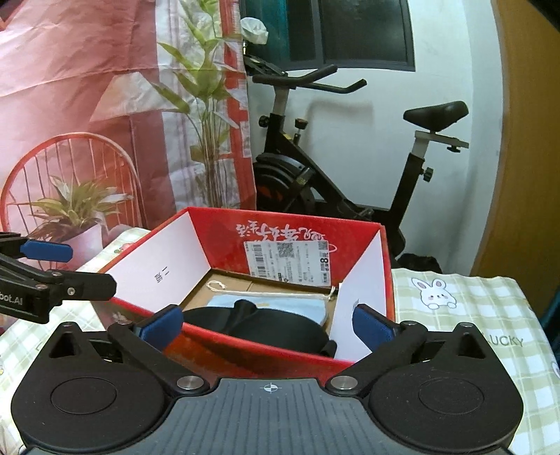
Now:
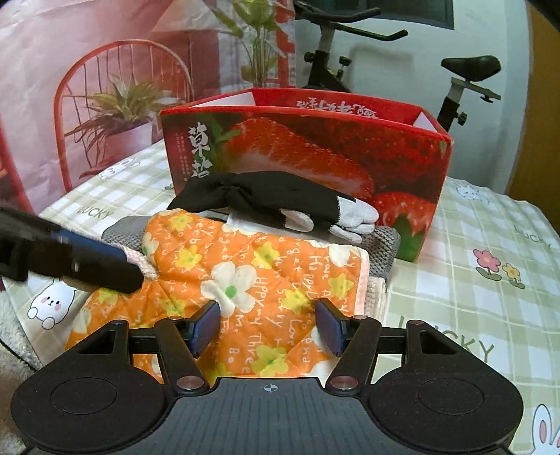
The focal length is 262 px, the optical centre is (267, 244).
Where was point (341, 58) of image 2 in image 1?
[297, 121]
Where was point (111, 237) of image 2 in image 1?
hidden
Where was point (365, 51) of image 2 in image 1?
[323, 106]
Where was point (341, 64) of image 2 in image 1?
[297, 128]
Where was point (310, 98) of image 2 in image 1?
[250, 221]
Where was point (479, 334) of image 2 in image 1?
out of view
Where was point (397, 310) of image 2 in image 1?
out of view
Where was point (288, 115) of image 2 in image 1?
[200, 337]
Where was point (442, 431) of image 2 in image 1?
on the gripper
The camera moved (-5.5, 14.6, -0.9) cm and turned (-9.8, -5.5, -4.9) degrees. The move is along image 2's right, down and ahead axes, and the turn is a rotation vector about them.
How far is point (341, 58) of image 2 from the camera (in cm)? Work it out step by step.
Same point in image 1: (297, 121)
Lens distortion: too large to triangulate
Depth by eye ≈ 86.8 cm
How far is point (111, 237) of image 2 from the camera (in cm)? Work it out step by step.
Same point in image 1: hidden, so can't triangulate
Depth by eye ≈ 23.8 cm
